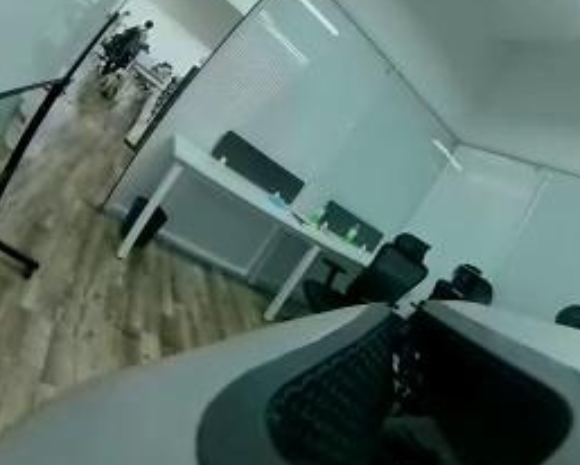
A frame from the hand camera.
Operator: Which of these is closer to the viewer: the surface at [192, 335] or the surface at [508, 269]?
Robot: The surface at [192, 335].
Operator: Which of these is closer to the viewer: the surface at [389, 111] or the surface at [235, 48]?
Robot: The surface at [235, 48].
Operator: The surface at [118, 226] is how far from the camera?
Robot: The surface at [118, 226] sits about 2.43 metres away.
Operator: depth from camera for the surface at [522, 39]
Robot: 2.64 metres or so.
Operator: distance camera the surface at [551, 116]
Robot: Maybe 2.40 metres.
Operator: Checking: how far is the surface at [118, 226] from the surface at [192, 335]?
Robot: approx 0.97 metres
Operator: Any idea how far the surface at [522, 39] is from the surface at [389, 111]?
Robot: It comes to 1.81 metres.
